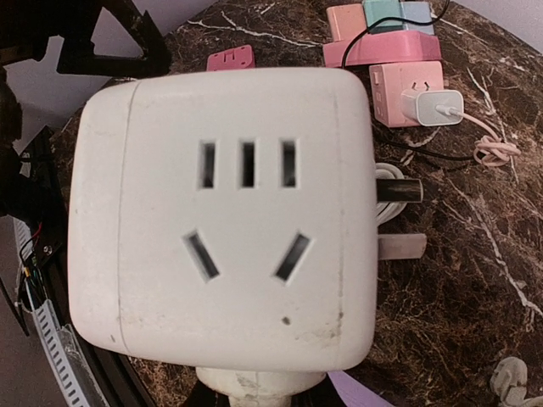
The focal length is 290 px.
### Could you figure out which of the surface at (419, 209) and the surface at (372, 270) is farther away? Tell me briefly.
The surface at (419, 209), I'd say.

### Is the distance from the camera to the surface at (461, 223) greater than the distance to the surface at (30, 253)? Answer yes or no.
No

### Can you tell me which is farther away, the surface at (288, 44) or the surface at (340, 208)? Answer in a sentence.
It's the surface at (288, 44).

